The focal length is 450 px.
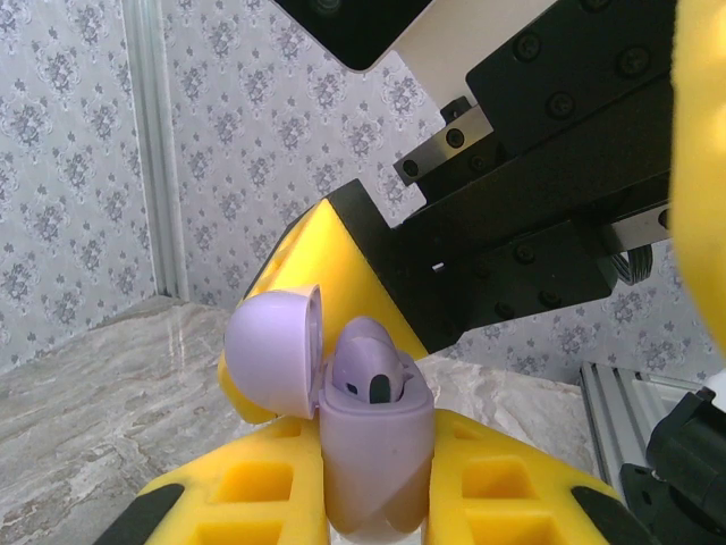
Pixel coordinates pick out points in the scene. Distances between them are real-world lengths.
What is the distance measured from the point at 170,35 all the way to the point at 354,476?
2.744ft

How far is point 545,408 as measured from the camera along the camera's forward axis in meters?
0.56

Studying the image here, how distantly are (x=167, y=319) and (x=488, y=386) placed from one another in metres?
0.51

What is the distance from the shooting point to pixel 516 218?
12.2 centimetres

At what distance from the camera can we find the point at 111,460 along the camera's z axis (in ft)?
1.45

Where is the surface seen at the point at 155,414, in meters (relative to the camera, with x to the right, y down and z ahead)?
(-0.236, 0.164, 0.509)

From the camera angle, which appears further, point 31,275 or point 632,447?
point 31,275

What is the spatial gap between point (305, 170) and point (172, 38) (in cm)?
30.7

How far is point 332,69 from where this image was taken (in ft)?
2.18

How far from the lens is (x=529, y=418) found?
0.54 m

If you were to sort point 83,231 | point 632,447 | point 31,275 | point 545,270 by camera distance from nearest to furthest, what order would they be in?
point 545,270 < point 632,447 < point 31,275 < point 83,231

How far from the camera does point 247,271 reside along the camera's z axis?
827 mm

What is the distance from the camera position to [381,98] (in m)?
0.65

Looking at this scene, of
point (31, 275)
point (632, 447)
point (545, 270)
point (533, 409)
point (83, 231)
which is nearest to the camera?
point (545, 270)

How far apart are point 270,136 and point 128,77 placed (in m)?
0.24

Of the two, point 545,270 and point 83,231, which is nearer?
point 545,270

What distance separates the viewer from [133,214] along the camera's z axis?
76.8 cm

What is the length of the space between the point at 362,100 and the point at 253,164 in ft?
0.71

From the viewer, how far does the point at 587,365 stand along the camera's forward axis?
0.65 m

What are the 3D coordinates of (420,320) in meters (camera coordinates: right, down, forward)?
(0.019, 0.015, 0.143)

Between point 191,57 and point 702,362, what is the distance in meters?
0.90

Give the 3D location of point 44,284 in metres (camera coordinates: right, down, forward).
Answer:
(-0.449, 0.017, 0.626)
